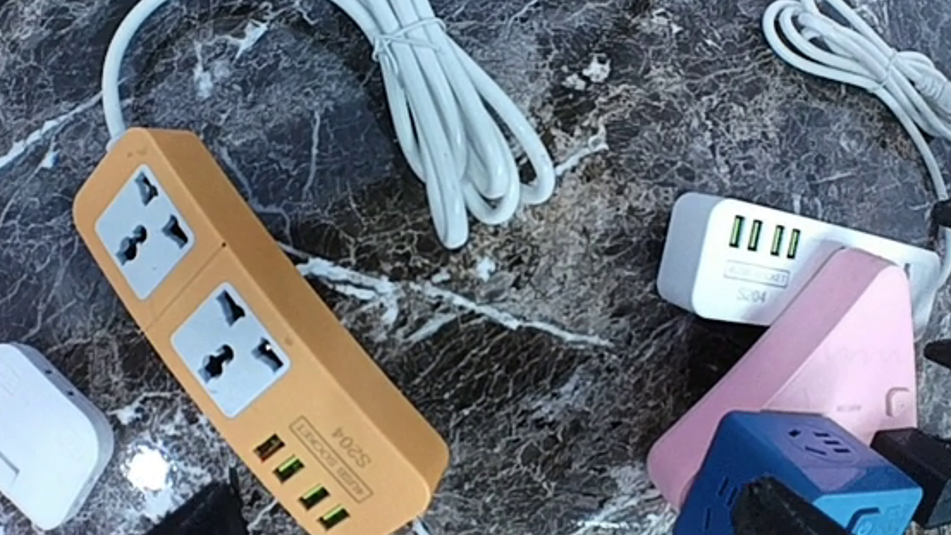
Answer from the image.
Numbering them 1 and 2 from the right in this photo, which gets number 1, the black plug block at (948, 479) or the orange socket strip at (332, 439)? the black plug block
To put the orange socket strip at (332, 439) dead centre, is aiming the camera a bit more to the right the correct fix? no
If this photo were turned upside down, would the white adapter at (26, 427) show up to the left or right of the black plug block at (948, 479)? right
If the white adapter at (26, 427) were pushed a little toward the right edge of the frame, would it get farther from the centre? no
